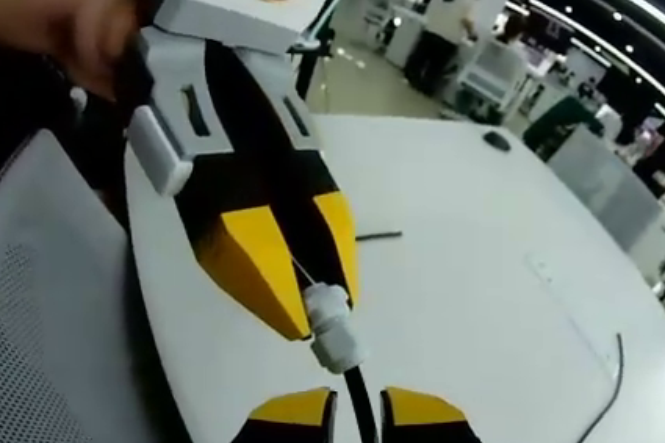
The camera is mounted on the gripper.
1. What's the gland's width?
14 millimeters
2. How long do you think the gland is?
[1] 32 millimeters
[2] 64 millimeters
1
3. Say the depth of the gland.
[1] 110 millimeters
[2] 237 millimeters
1
